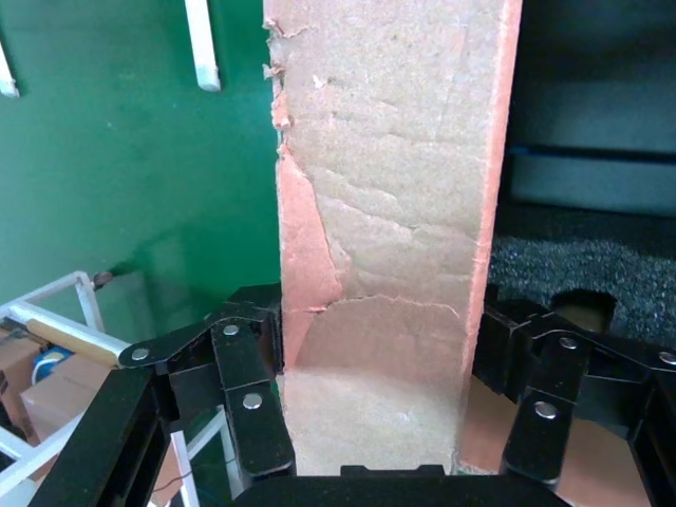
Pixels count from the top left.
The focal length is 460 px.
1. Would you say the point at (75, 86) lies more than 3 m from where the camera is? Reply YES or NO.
NO.
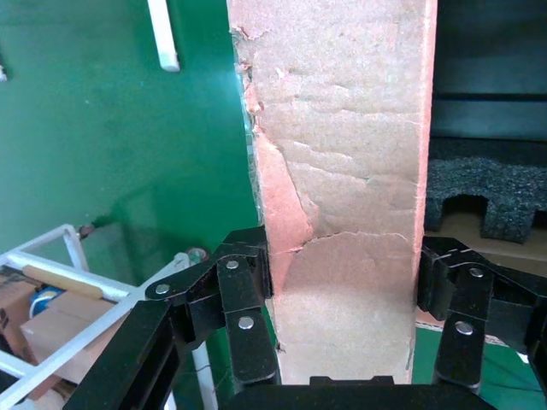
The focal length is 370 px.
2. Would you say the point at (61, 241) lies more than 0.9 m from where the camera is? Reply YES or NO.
YES.
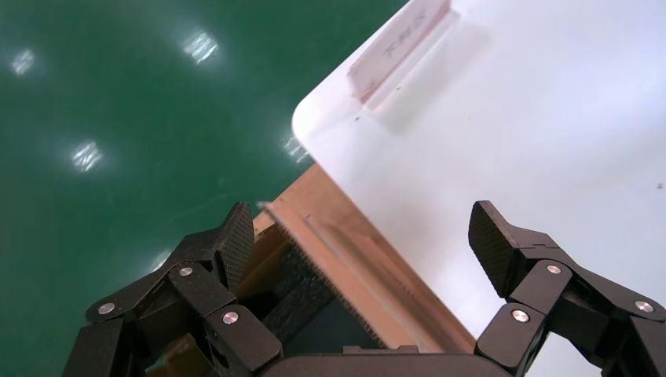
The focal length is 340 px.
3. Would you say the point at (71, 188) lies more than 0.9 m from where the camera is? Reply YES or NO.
NO.
